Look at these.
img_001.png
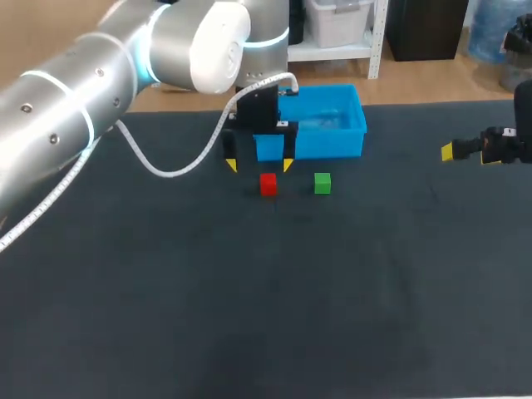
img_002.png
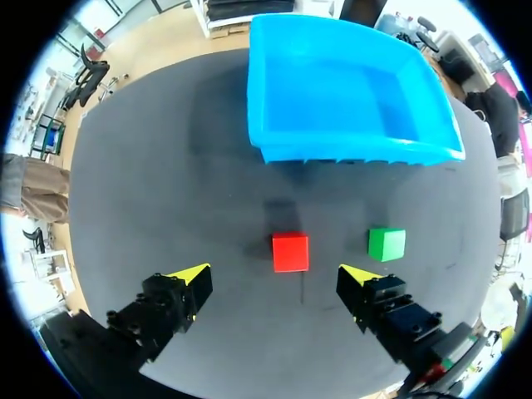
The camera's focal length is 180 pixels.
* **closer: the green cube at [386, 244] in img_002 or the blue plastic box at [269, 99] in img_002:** The green cube
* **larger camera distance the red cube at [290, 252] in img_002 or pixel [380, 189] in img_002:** Pixel [380, 189] in img_002
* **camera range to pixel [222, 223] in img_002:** 6.6 inches
